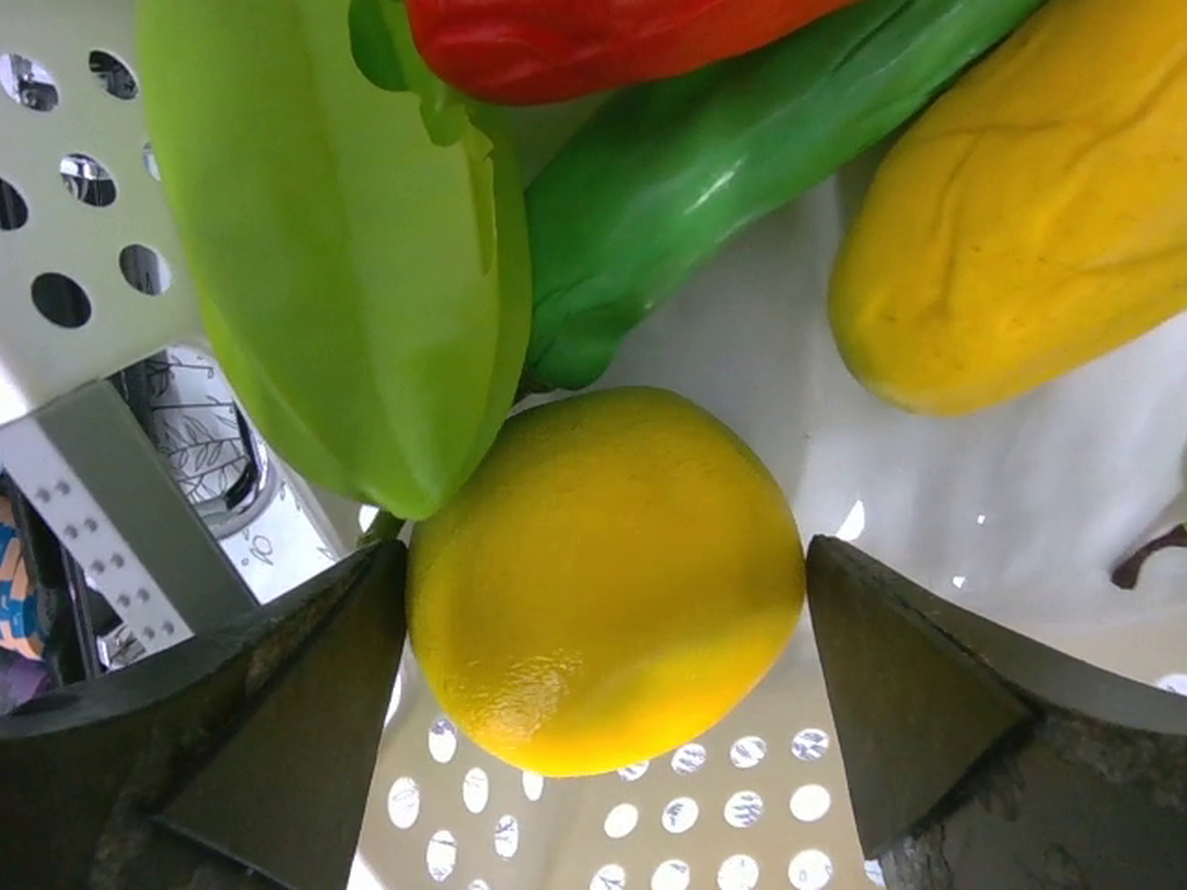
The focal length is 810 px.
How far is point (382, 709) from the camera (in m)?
0.129
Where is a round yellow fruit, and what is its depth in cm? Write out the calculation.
Pixel: (607, 570)
Endpoints: (471, 737), (735, 435)
Size in the image = √((735 − 471)² + (737 − 435)²) = 401 px
True size ≈ 6.8 cm
Distance = focal length × true size / size in the image = 810 × 6.8 / 401 = 13.7 cm
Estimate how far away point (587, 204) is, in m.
0.127
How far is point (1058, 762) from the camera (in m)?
0.065
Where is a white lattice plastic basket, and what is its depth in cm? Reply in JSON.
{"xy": [1000, 501], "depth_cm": 17.0}
